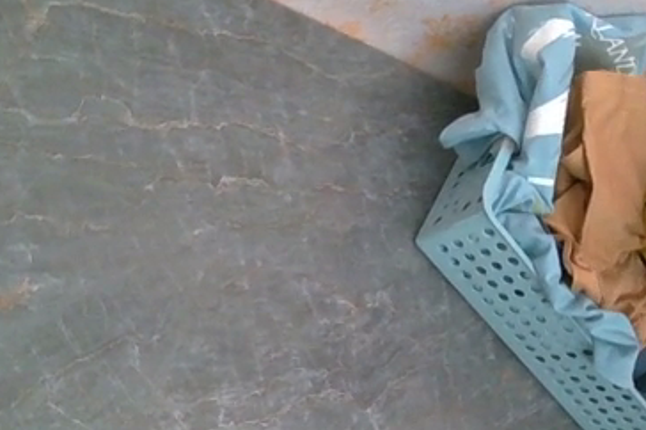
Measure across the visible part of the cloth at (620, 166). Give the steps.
Real span ≈ 17.4 cm
Edges: (607, 308), (629, 76)
Span in pixels = √((629 − 607)² + (308 − 76)²) = 233 px
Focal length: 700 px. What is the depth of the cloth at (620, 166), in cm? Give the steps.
Depth = focal length × real span / span in pixels = 700 × 17.4 / 233 = 52.3 cm
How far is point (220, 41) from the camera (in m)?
0.469
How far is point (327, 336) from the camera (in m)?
0.471
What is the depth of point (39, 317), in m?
0.353
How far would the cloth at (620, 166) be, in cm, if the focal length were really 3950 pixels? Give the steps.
Depth = focal length × real span / span in pixels = 3950 × 17.4 / 233 = 295.0 cm
